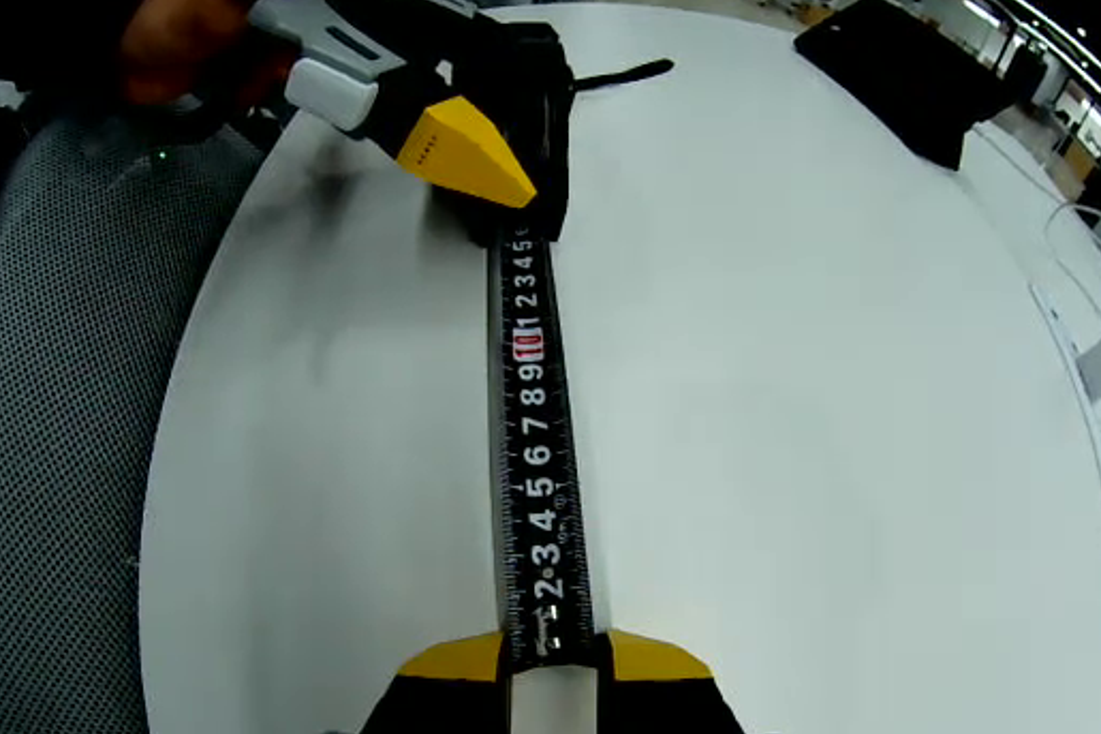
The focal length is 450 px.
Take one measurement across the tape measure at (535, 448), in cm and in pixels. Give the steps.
Real size ≈ 2.1 cm
Edge pixels: (497, 452), (571, 445)
Size in pixels = √((571 - 497)² + (452 - 445)²) = 74 px
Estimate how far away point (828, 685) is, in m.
0.11
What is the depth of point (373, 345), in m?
0.17
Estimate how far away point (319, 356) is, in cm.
16.7
